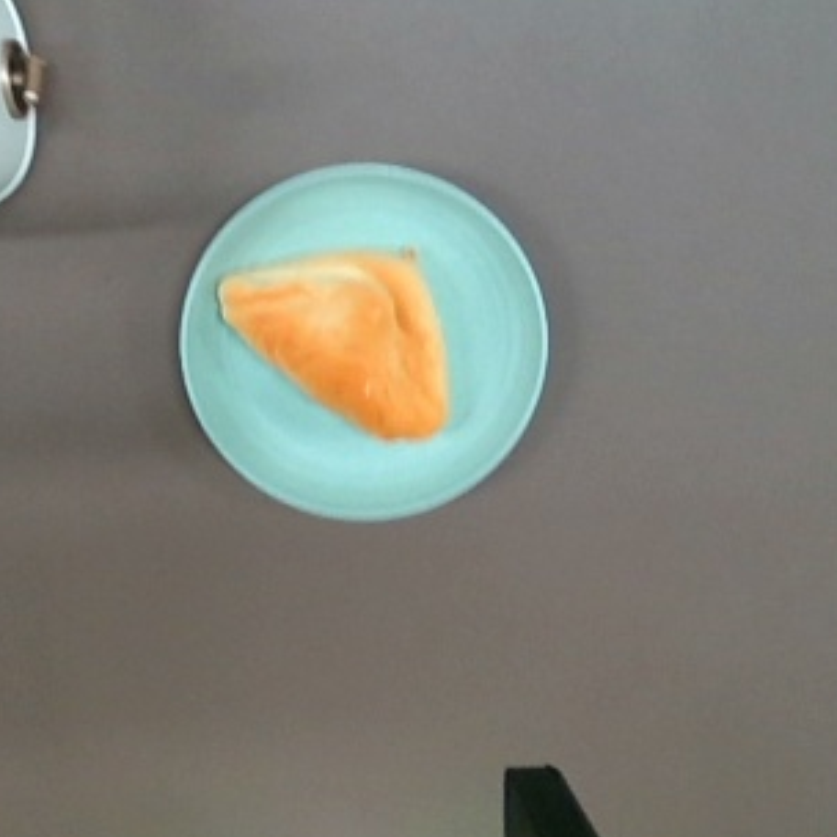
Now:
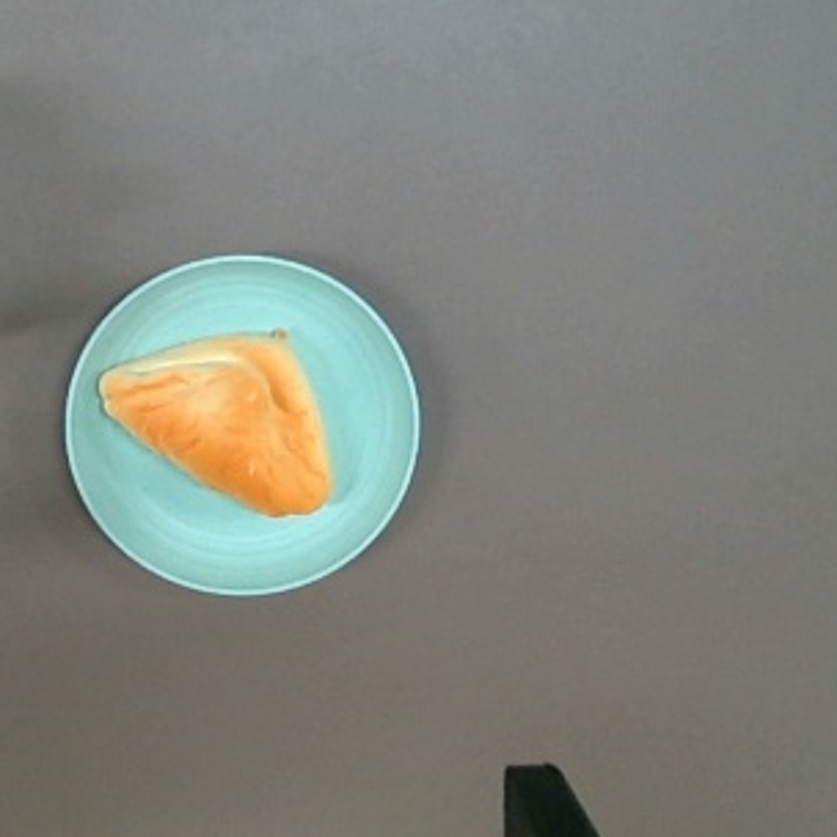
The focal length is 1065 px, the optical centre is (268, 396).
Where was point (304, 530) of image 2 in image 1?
[414, 457]
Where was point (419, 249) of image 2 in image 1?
[567, 175]
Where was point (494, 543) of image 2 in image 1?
[610, 491]
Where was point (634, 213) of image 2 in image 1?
[807, 154]
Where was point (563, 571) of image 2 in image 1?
[680, 527]
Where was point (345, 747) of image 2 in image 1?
[432, 679]
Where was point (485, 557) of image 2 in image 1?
[599, 504]
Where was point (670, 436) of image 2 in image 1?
[814, 398]
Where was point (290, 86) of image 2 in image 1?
out of view
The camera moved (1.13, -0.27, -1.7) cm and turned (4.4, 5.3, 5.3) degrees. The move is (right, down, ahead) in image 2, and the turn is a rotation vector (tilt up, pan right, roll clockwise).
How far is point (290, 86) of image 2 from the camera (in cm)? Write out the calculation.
Match in image 1: out of view, so can't triangulate
Estimated depth ≈ 57.9 cm
